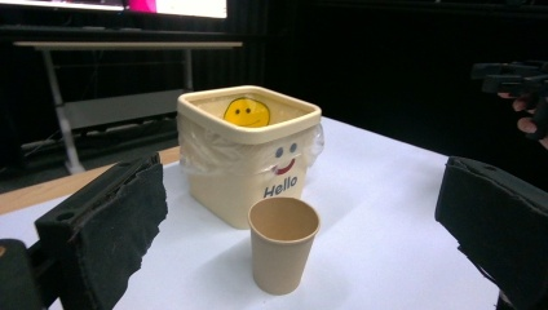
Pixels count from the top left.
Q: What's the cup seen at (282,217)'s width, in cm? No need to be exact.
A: The cup seen at (282,217): about 5cm.
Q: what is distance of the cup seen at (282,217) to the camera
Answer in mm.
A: 319mm from the camera.
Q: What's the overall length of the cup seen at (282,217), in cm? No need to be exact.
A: Estimated 10cm.
